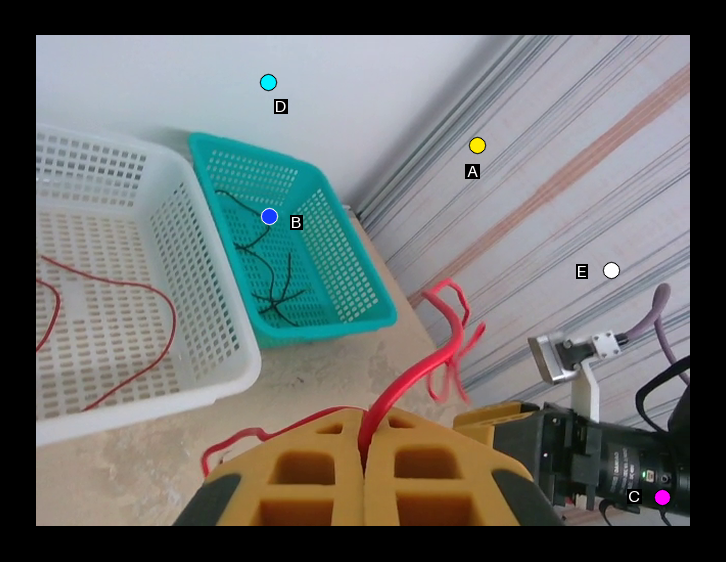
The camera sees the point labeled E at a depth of 691 mm.
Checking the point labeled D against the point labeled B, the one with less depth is the point labeled D.
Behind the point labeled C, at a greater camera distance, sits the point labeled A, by 547 mm.
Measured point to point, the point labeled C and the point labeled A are 697 mm apart.
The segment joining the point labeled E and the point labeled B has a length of 620 mm.
